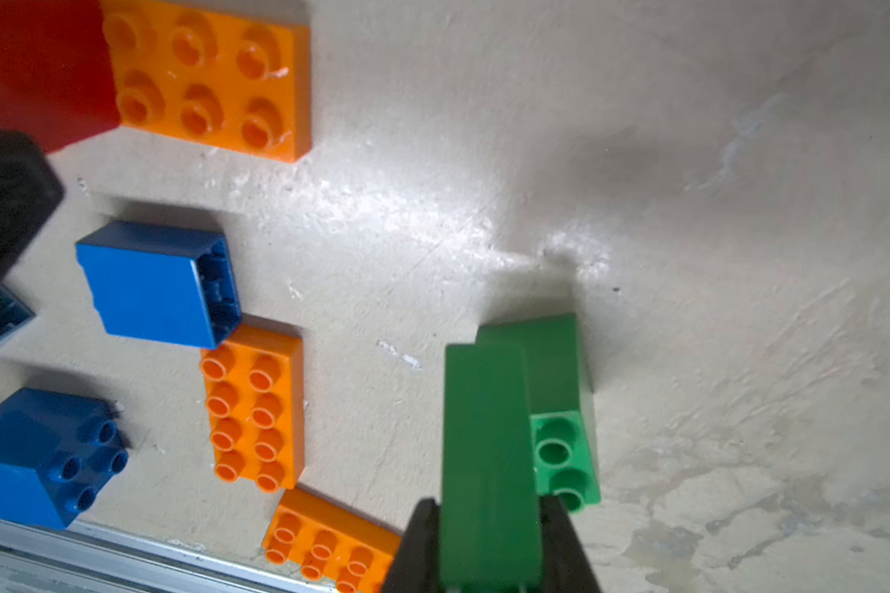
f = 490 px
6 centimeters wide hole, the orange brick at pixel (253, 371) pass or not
yes
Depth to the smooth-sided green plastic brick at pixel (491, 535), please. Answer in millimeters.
It's 75 millimeters away.
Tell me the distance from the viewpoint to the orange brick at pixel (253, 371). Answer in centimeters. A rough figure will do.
Close to 16 centimeters.
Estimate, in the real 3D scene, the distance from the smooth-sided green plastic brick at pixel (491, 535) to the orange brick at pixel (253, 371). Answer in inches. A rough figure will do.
Roughly 5 inches.
